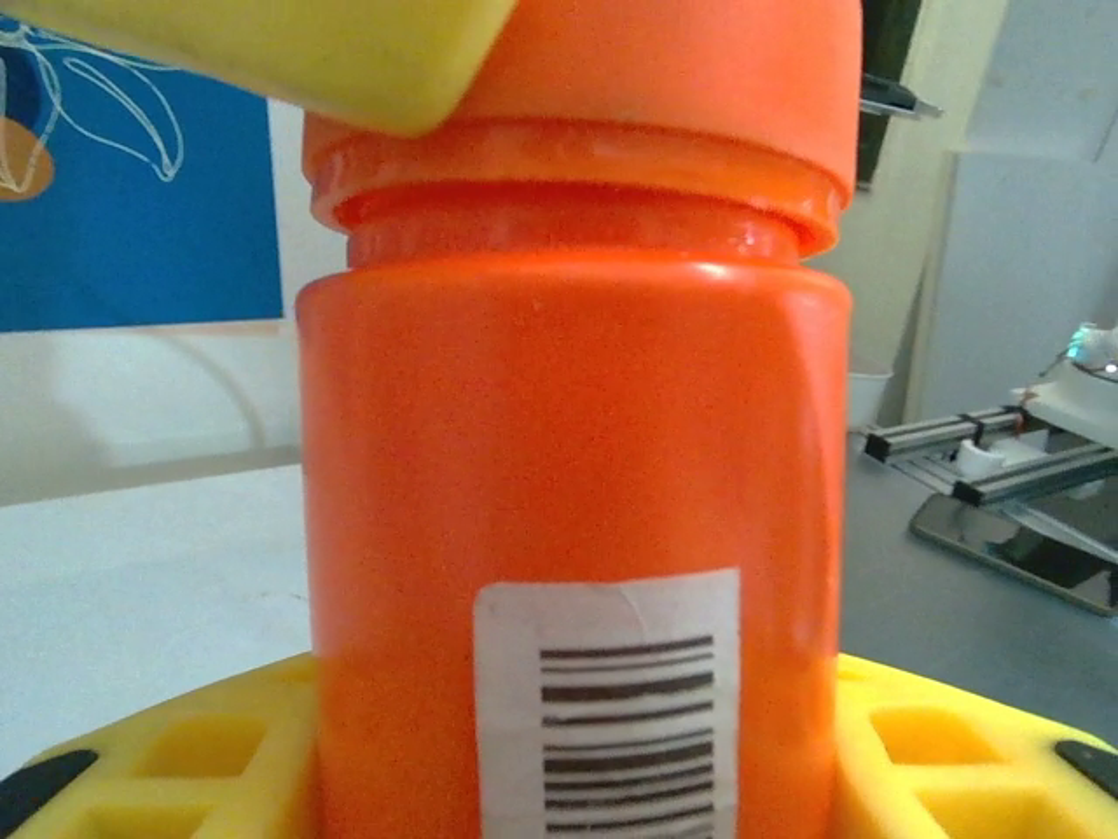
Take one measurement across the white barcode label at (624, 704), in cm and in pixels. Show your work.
Actual span ≈ 2.1 cm
Endpoints: (477, 704), (739, 704)
Apparent span = 739 − 477 = 262 px
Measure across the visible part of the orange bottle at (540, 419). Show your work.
Actual span ≈ 4.7 cm
Endpoints: (304, 419), (842, 419)
Apparent span = 842 − 304 = 538 px
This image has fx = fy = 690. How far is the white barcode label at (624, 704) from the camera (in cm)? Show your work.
Distance = focal length × actual span ÷ apparent span = 690 × 2.1 ÷ 262 = 5.5 cm
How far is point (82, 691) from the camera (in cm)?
39.4
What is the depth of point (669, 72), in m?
0.05
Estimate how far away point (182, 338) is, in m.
0.61
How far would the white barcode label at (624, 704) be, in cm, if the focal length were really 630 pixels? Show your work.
Distance = focal length × actual span ÷ apparent span = 630 × 2.1 ÷ 262 = 5.0 cm
